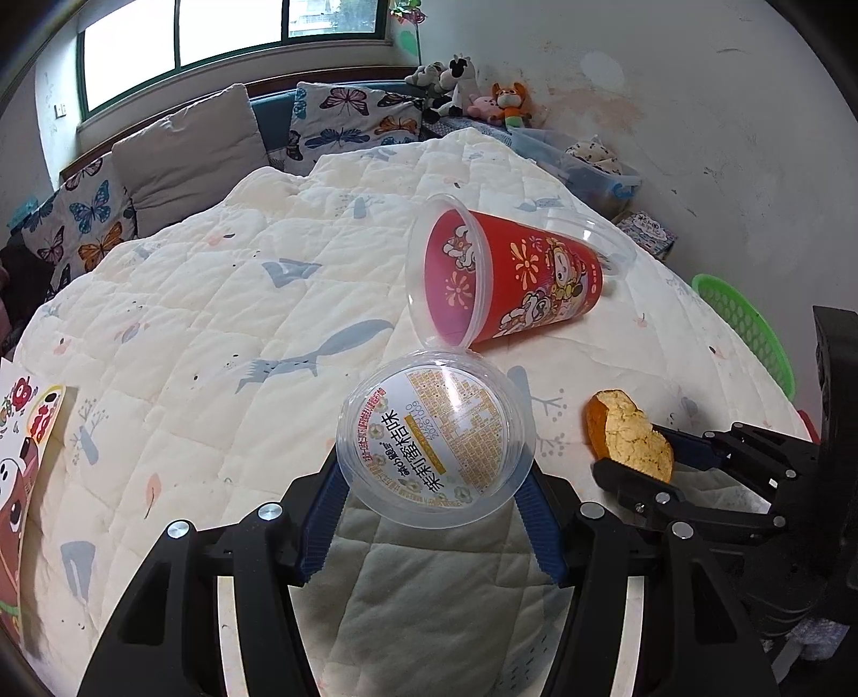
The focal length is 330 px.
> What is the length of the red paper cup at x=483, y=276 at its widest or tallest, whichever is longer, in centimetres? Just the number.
11.3
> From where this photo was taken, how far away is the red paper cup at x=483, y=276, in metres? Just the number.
0.143
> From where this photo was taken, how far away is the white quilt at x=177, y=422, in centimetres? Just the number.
15.4
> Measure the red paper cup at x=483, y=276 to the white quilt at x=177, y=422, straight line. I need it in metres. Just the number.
0.191
